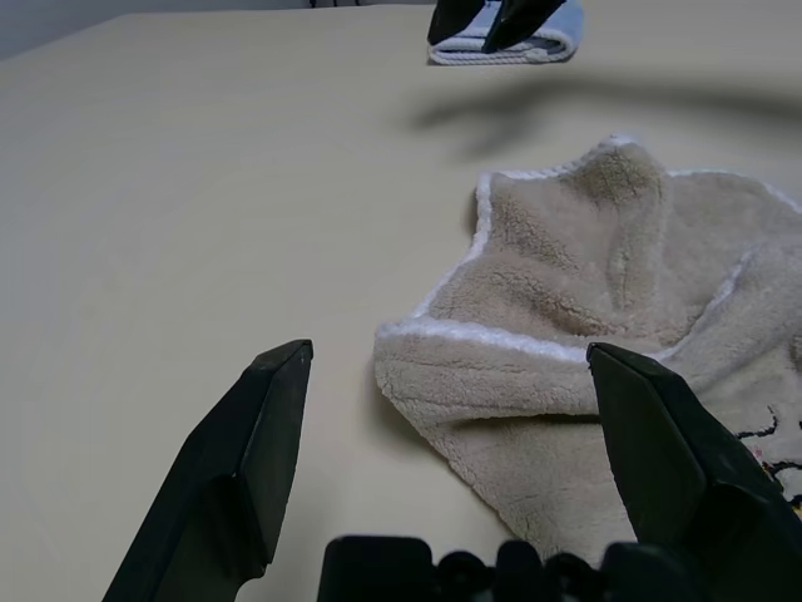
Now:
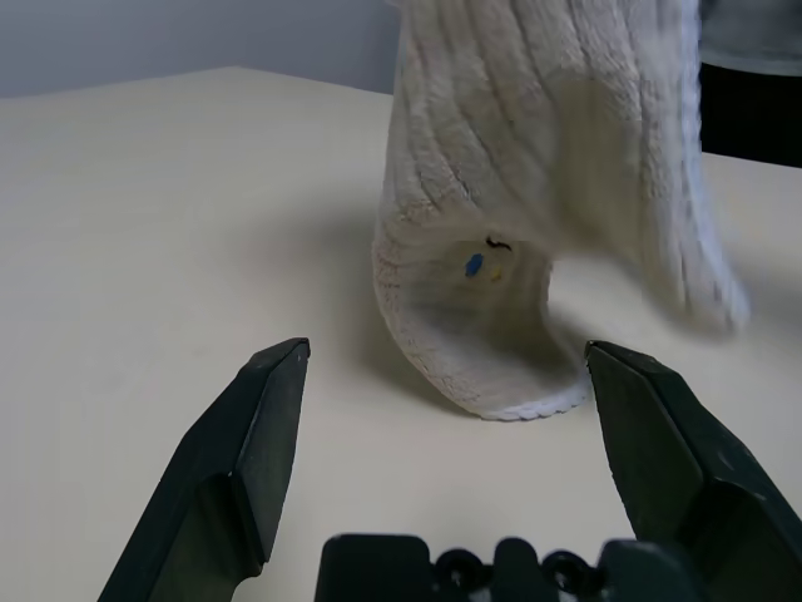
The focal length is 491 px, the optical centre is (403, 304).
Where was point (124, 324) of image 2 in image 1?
[71, 282]
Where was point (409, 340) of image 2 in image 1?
moved
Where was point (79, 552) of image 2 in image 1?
[83, 478]
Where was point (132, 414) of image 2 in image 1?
[100, 357]
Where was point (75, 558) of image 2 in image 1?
[82, 483]
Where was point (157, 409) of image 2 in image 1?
[123, 347]
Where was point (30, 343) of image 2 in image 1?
out of view
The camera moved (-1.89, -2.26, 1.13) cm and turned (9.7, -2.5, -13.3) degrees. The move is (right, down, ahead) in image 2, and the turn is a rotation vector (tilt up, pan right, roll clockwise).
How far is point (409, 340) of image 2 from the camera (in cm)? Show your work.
Match in image 1: it moved, so can't triangulate
Depth ≈ 23.9 cm
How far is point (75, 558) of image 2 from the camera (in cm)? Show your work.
Match in image 1: (82, 483)
Lens distortion: small
Corrected for the turn = (82, 483) rotated by (-9.7, 2.5, 13.3) degrees = (49, 494)
Parallax in y = 494 − 558 = -64 px
Pixels from centre = 494 − 304 = 190 px
Depth = (focal length × move down − pixels from centre × move ahead) / parallax = (491 × (-2.26) − 190 × 1.13) / (-64) = (-1109.66 − 214.7) / (-64) = -1324.36 / (-64) = 20.7 cm
